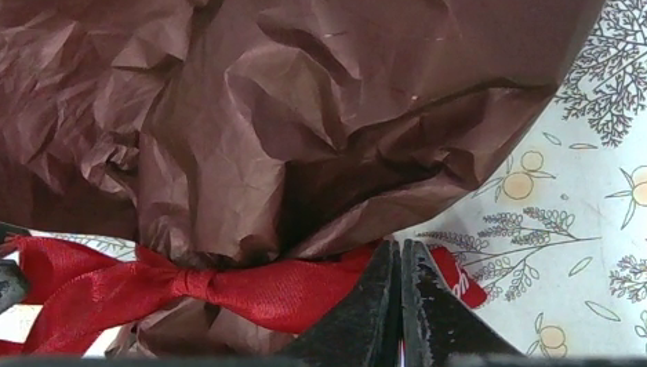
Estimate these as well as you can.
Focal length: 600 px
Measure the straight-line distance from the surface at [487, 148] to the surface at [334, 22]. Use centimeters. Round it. 6
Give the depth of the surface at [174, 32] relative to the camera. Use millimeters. 202
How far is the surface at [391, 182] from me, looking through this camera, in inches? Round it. 8
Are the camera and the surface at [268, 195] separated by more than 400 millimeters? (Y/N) N
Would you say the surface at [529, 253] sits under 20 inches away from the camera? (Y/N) Y
